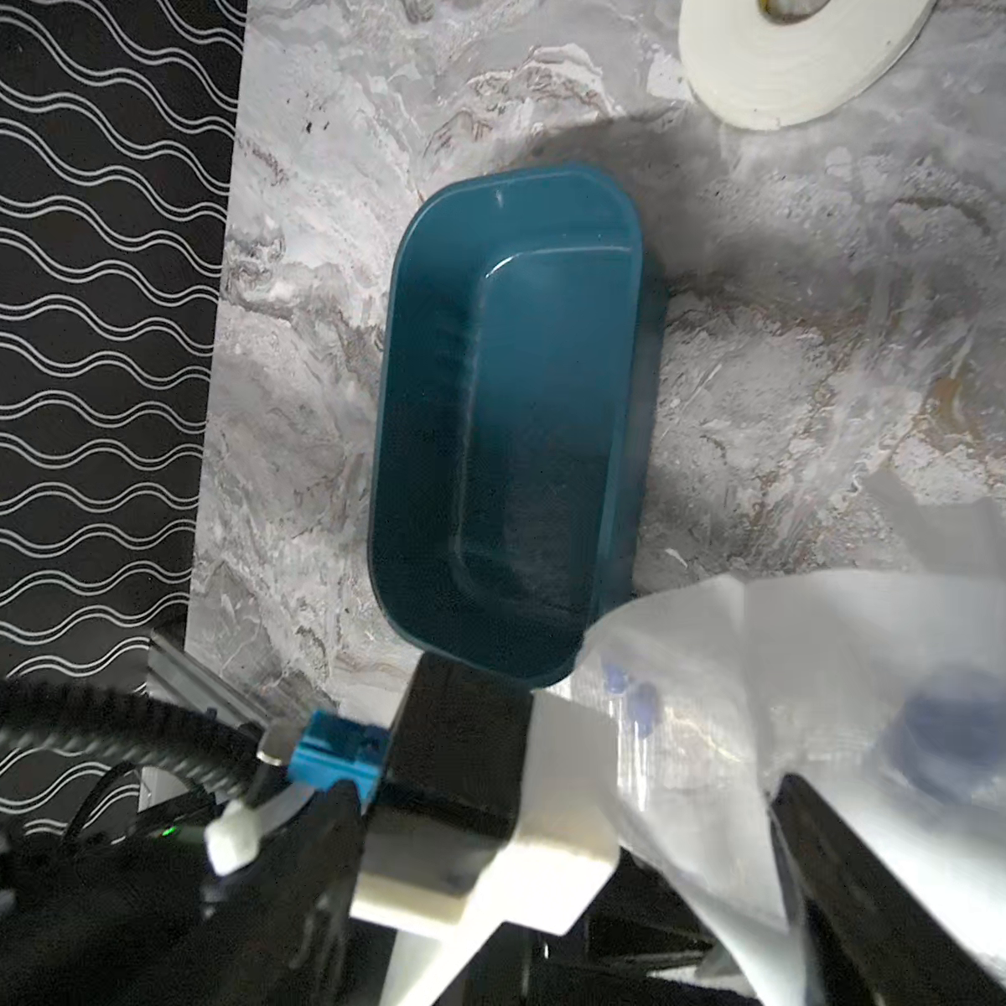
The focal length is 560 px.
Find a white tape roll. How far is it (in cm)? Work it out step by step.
Pixel: (772, 75)
Endpoints: (683, 64), (891, 64)
Span in the image = 891 − 683 = 208 px
Physical span ≈ 10.0 cm
Depth = focal length × physical span / span in the image = 560 × 10.0 / 208 = 26.9 cm
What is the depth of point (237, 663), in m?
0.546
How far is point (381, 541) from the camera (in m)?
0.346
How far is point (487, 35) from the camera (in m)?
0.382
